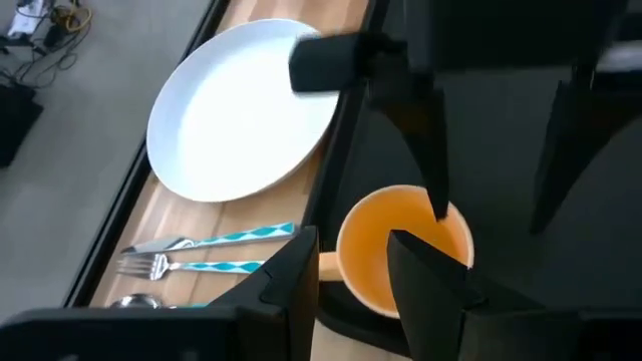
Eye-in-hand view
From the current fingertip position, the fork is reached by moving 21.8 cm left, 16.3 cm down and 22.2 cm forward.
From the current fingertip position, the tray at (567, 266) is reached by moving 18.2 cm right, 9.3 cm down and 12.0 cm forward.
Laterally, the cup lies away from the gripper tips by 4.1 cm right.
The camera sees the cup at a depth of 23.3 cm.
